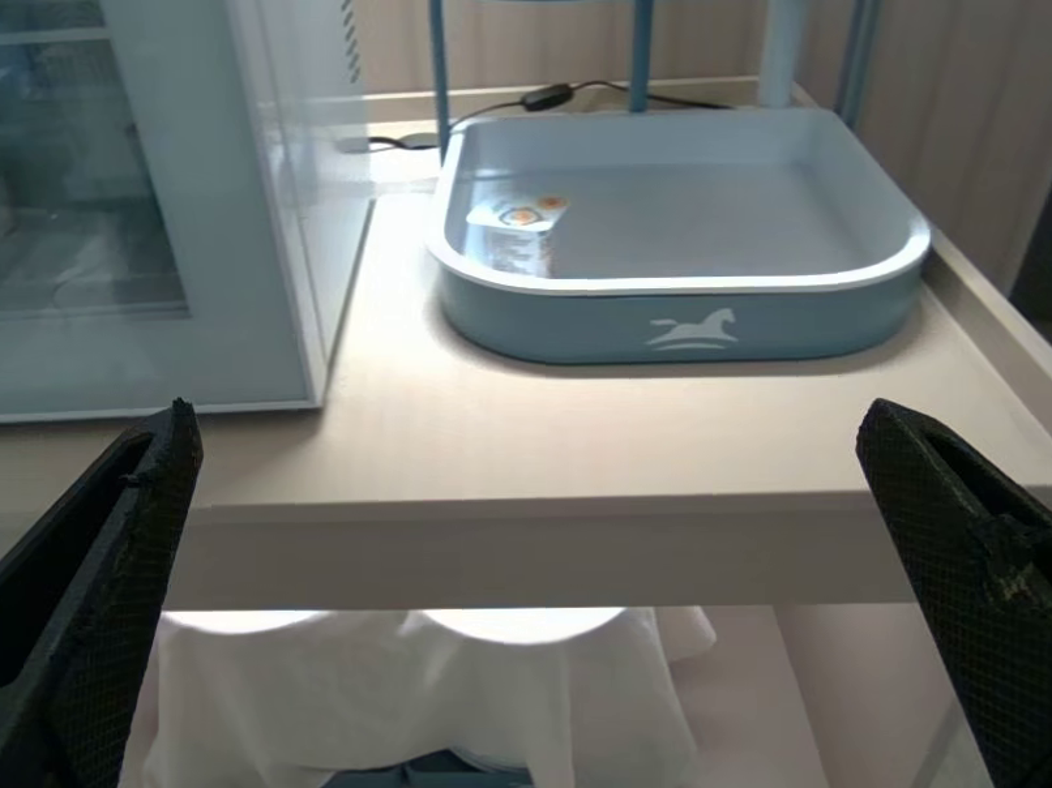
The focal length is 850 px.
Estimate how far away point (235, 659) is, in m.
0.743
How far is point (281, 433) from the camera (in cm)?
52.3
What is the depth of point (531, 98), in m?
0.932
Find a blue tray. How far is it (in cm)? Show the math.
Position in the image: (685, 312)
Edge pixels: (427, 245), (927, 224)
Span in the image = √((927 − 427)² + (245 − 224)²) = 500 px
Actual span ≈ 33.5 cm
Distance from the camera = focal length × actual span ÷ span in the image = 850 × 33.5 ÷ 500 = 57.0 cm
